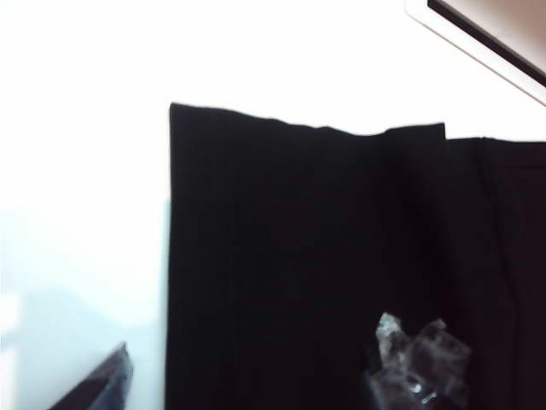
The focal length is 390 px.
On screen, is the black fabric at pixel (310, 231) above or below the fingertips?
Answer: Above
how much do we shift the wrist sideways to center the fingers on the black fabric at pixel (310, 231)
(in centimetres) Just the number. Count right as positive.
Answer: +2.0
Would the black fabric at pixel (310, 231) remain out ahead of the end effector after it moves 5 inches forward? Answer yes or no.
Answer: No
